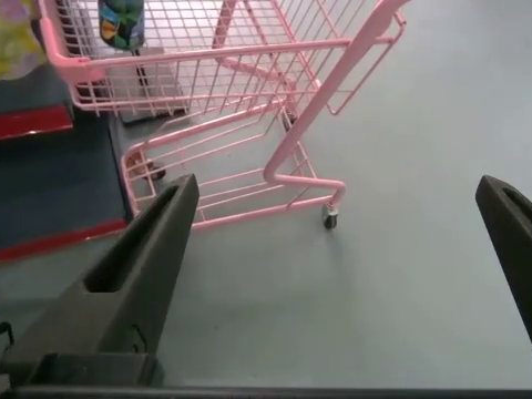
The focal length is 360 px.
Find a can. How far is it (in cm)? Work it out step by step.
Location: (121, 22)
Edge pixels: (100, 26), (143, 26)
Size in pixels = 143 − 100 = 43 px
Physical size ≈ 6.1 cm
Distance from the camera = focal length × physical size / size in pixels = 360 × 6.1 / 43 = 51.1 cm
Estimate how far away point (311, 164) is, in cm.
129.3
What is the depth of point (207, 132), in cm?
125.0
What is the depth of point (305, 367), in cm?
101.9
